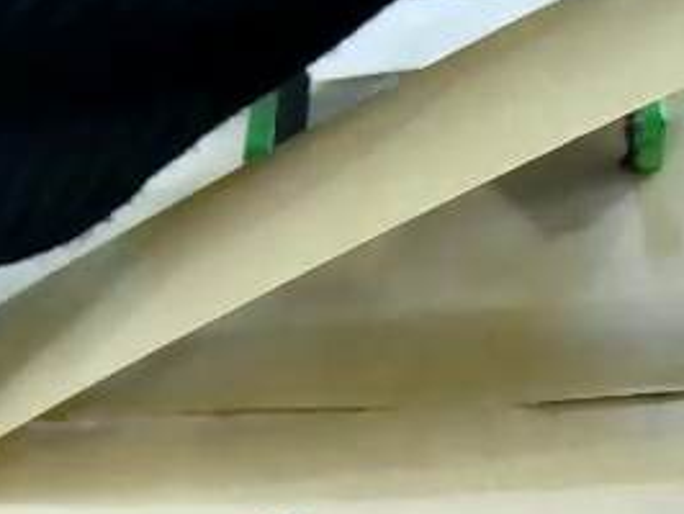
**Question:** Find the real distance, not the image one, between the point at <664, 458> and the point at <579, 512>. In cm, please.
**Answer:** Approximately 1.9 centimeters.

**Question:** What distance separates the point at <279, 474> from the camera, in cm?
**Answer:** Approximately 17.6 centimeters.

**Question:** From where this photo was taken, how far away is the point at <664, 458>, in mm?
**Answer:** Approximately 154 millimeters.

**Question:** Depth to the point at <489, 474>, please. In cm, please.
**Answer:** Approximately 16.3 centimeters.

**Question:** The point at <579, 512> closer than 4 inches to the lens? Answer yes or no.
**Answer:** No.

